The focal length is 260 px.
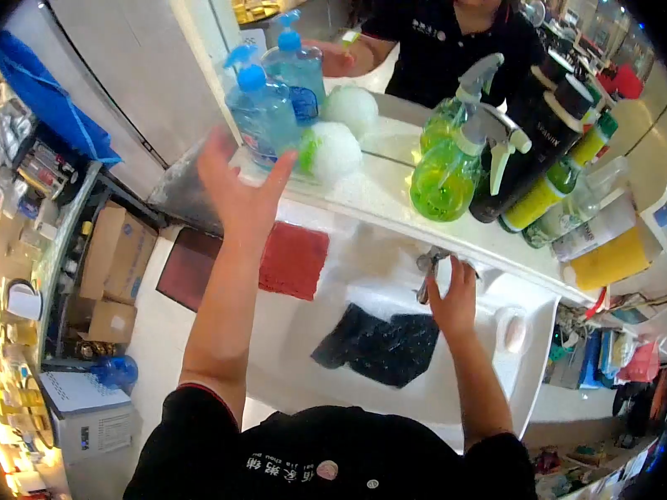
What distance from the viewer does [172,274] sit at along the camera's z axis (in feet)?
4.937

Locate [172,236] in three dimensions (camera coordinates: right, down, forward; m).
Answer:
(-1.103, -0.100, 1.507)

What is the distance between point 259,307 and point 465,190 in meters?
0.450

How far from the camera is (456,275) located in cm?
40.3

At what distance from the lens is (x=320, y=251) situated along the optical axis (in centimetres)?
56.9

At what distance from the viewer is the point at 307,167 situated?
30.9cm

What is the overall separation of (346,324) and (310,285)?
17.6 cm

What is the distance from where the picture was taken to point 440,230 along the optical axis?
1.113 ft

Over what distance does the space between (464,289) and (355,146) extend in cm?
28.3

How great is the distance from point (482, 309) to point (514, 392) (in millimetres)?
252

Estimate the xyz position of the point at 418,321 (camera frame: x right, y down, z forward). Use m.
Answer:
(0.234, 0.196, 0.660)

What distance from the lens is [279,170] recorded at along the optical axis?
0.250 meters

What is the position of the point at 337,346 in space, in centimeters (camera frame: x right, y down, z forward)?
(1.1, 24.7, 62.7)

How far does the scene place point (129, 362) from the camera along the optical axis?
122.2 cm

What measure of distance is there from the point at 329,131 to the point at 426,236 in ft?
0.642

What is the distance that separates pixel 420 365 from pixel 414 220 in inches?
18.32

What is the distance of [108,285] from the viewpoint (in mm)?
1189

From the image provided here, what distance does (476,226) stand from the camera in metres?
0.328
